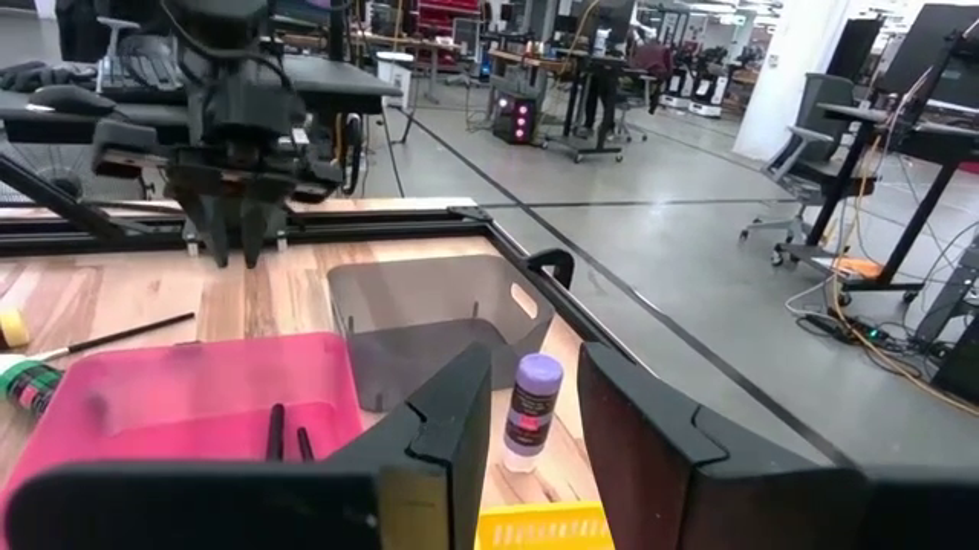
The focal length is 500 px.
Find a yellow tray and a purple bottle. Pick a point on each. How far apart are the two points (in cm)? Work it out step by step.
Yellow tray: at (566, 526), depth ≈ 30.9 cm
Purple bottle: at (539, 372), depth ≈ 35.8 cm
Difference across the image ≈ 8.8 cm
Depth difference = 35.8 − 30.9 = 4.9 cm
Distance = √(difference across the image² + depth difference²) = √(8.8² + 4.9²) = 10.1 cm
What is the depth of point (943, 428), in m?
1.988
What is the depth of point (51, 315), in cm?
48.8
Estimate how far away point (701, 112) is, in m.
6.364
